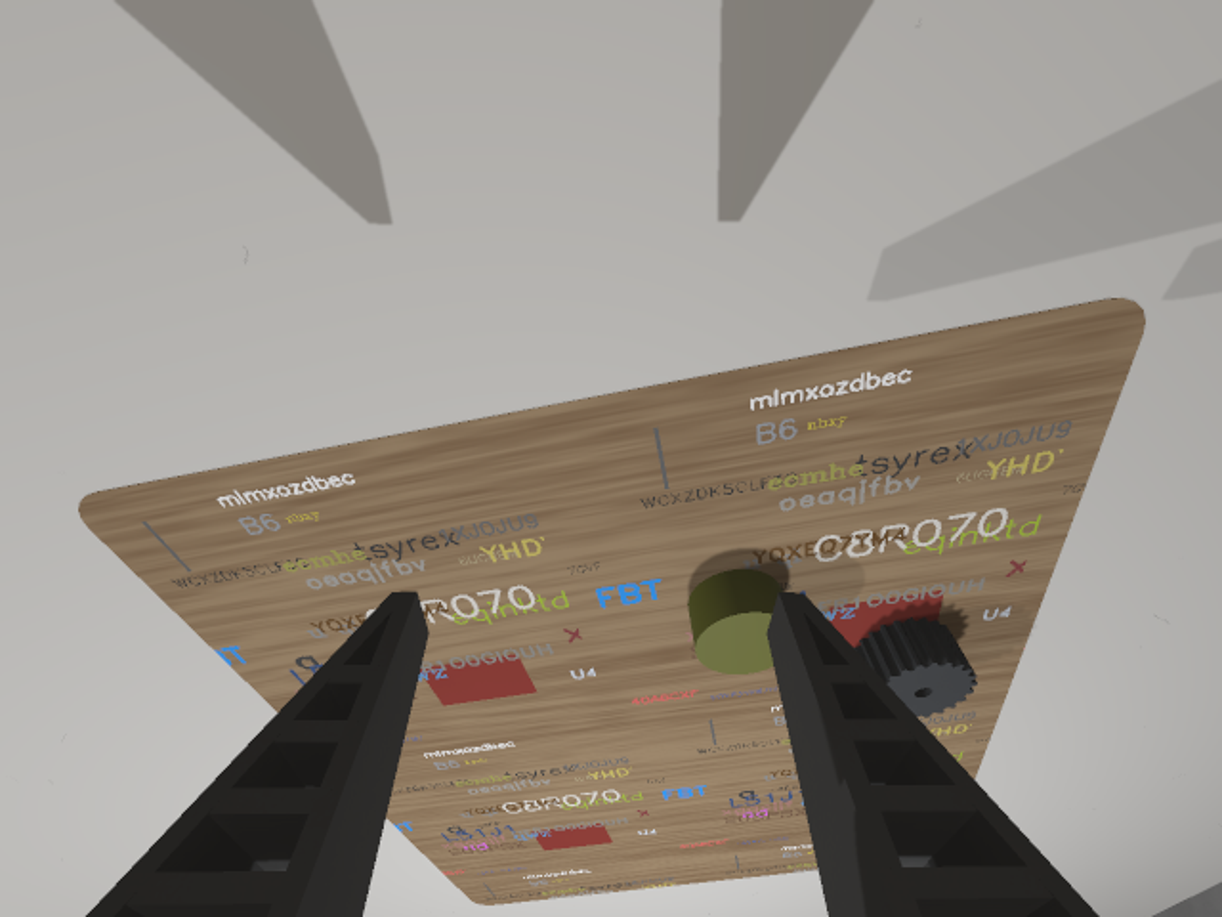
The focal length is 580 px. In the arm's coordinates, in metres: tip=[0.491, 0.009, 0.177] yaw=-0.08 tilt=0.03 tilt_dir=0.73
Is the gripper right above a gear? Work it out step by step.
Gear: at (919, 663)
Where the gripper would land: (595, 405)
Gap right in the image ≈ 0.131 m
Gap up in the image ≈ -0.110 m
Image right, in the arm's axes = (cos(yaw), sin(yaw)) = (cos(-0.08), sin(-0.08)) = (0.997, -0.080)
Image up, in the arm's axes = (-sin(yaw), cos(yaw)) = (0.080, 0.997)
Move = gap right × image right + gap up × image up = 0.131 × (0.997, -0.080) + (-0.110) × (0.080, 0.997) = (0.122, -0.120) m
New position = tip + move = (0.491, 0.009) + (0.122, -0.120) = (0.613, -0.111) m
Length of the move = √(0.122² + (-0.120)²) = 0.171 m
Lined up (within 0.02 m)? 0.171 ≥ 0.02, so no
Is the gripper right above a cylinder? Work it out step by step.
Cylinder: at (734, 619)
Where the gripper would land: (595, 405)
Gap right in the image ≈ 0.052 m
Gap up in the image ≈ -0.080 m
Image right, in the arm's axes = (cos(yaw), sin(yaw)) = (cos(-0.08), sin(-0.08)) = (0.997, -0.080)
Image up, in the arm's axes = (-sin(yaw), cos(yaw)) = (0.080, 0.997)
Move = gap right × image right + gap up × image up = 0.052 × (0.997, -0.080) + (-0.080) × (0.080, 0.997) = (0.045, -0.084) m
New position = tip + move = (0.491, 0.009) + (0.045, -0.084) = (0.536, -0.075) m
Length of the move = √(0.045² + (-0.084)²) = 0.095 m
Lined up (within 0.02 m)? 0.095 ≥ 0.02, so no
